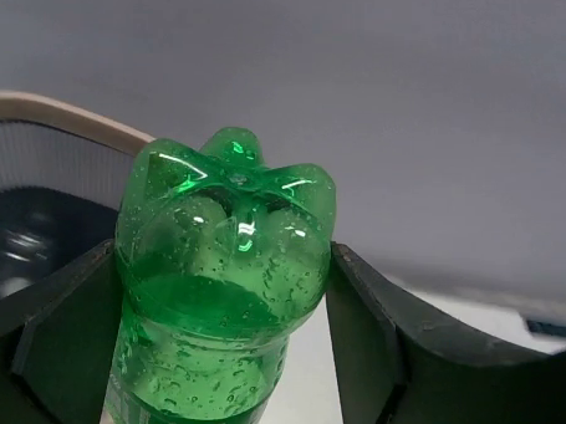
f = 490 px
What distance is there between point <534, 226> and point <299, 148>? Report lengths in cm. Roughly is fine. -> That's roughly 35 centimetres.
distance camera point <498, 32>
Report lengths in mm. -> The depth is 457 millimetres.
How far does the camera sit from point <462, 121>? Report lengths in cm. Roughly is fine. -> 54 centimetres, roughly.
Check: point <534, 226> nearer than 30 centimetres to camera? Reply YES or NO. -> NO
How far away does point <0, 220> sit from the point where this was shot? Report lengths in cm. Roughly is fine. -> Roughly 46 centimetres from the viewpoint.
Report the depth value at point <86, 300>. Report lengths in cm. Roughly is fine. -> 11 centimetres, roughly.
